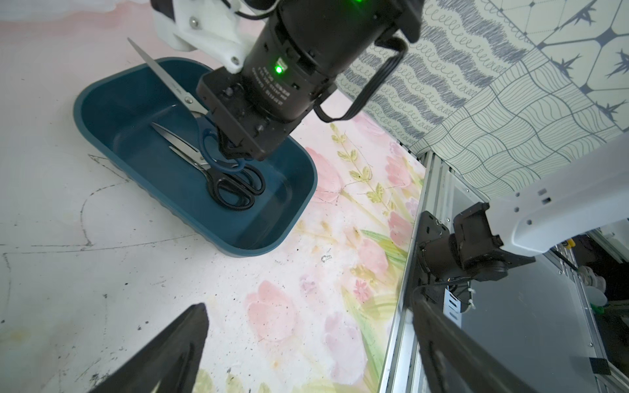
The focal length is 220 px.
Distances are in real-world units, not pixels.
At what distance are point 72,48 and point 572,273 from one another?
118.4cm

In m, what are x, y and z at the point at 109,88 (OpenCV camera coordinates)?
(-0.212, -0.102, 0.233)

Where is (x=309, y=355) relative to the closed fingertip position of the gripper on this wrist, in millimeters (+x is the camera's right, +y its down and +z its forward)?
(-1, 131, 166)

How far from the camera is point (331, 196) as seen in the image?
0.379 m

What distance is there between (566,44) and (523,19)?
0.273 feet

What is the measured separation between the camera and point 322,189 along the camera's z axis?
0.376 meters

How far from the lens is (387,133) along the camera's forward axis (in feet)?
1.762

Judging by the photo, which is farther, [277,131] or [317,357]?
[317,357]

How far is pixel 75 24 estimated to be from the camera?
0.311 meters

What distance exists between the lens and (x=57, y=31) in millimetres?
296

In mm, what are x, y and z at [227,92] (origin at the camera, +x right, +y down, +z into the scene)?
(-60, -66, 159)

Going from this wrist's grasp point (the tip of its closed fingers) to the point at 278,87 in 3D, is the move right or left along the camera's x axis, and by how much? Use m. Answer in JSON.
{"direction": "left", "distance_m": 0.022}

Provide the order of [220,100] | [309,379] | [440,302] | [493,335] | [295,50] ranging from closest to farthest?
[295,50], [220,100], [309,379], [440,302], [493,335]

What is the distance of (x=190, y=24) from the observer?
17.0 centimetres

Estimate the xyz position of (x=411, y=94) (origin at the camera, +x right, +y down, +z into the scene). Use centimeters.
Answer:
(24.4, -21.8, 53.2)

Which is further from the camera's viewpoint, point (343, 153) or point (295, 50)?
point (343, 153)

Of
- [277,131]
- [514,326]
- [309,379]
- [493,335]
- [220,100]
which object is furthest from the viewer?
[514,326]

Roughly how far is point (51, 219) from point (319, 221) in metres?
0.299

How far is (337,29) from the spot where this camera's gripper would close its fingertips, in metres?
0.140

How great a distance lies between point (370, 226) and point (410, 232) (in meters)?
0.098

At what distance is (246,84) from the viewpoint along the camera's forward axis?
16.5cm

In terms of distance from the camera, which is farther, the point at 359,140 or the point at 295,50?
the point at 359,140

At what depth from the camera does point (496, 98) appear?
46.2 centimetres

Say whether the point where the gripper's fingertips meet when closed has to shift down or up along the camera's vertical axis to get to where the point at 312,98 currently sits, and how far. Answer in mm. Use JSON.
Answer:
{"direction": "up", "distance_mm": 115}

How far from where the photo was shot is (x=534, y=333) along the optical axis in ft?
1.457

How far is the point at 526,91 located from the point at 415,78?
209 mm

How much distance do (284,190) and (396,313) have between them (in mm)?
244
